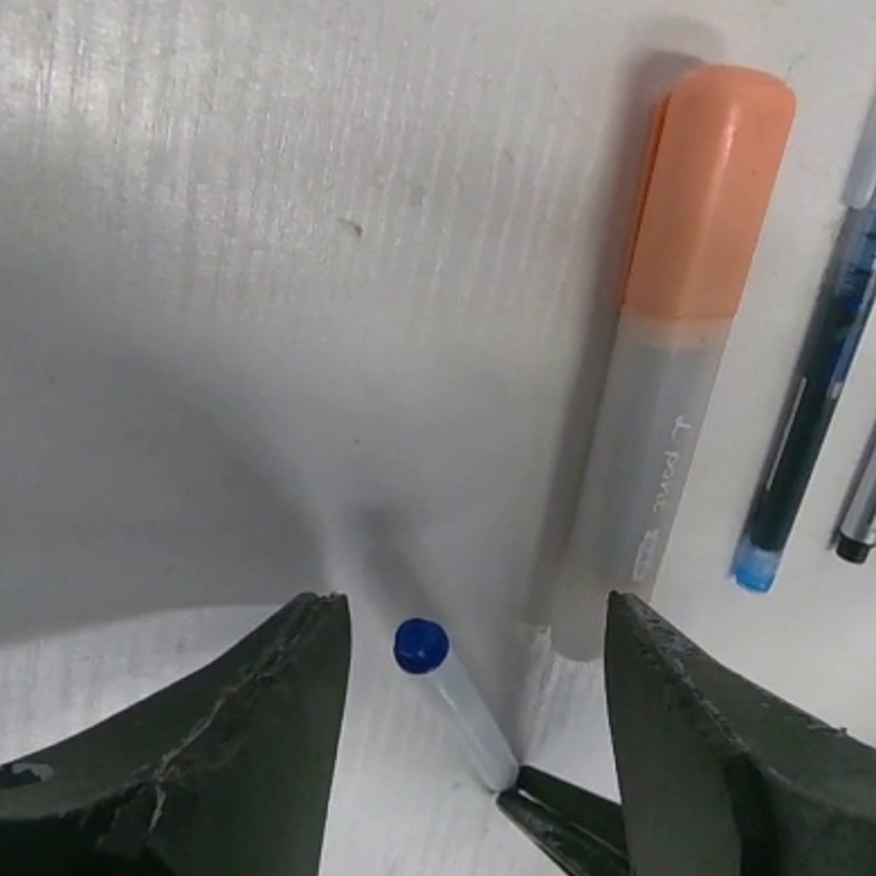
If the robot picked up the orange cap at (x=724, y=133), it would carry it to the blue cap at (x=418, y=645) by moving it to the left in the frame.
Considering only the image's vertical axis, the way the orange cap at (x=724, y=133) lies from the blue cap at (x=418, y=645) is up.
